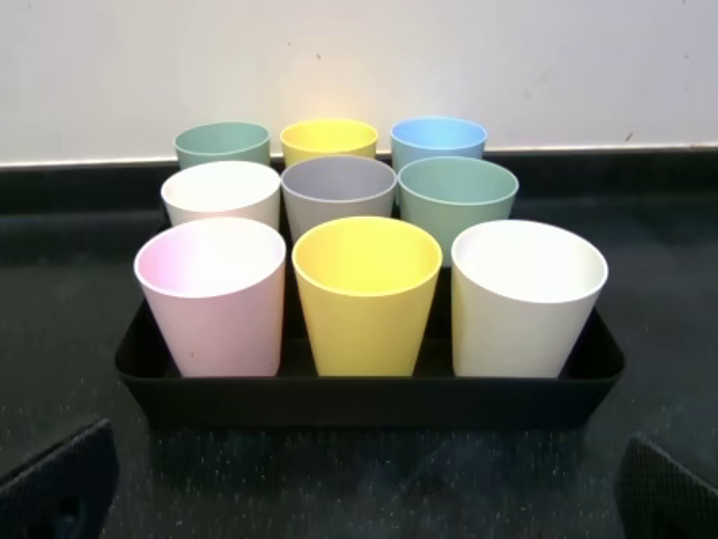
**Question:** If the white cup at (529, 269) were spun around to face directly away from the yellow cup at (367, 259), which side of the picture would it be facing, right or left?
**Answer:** Right

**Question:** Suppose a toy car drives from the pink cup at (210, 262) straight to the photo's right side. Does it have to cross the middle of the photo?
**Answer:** Yes

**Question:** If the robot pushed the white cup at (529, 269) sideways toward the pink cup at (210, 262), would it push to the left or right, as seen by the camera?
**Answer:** Left

